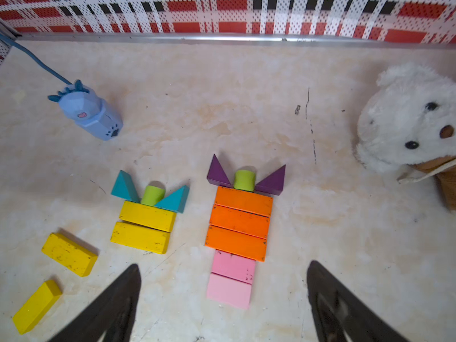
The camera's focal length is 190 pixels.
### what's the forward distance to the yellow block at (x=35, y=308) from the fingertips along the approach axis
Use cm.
10.4 cm.

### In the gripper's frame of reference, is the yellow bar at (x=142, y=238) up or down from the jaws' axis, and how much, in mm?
The TCP, moving up or down in the end effector's frame to center on the yellow bar at (x=142, y=238), needs to go 136 mm down.

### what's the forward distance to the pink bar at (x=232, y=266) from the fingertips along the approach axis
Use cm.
12.4 cm.

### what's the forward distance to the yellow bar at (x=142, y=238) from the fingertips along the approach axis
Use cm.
15.9 cm.

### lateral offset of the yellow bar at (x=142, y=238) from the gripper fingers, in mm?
124 mm to the left.

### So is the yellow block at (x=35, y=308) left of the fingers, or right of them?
I'm going with left.

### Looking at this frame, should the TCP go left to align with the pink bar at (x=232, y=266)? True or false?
false

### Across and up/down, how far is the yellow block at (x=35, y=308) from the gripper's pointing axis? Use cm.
The gripper should go 27.7 cm to the left and 21.3 cm down.

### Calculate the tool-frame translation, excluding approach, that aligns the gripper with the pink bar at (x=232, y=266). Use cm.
To line the gripper up with the pink bar at (x=232, y=266) in its own frame, it should move 1.7 cm to the right and 15.0 cm down.

